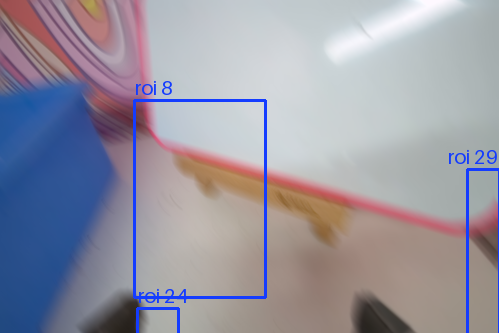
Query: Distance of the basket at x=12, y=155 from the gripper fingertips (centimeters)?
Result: About 23.0 cm.
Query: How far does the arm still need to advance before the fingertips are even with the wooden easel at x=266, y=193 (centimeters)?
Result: About 12.8 cm.
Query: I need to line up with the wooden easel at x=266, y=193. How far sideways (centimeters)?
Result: Approximately 1.1 cm to the right.
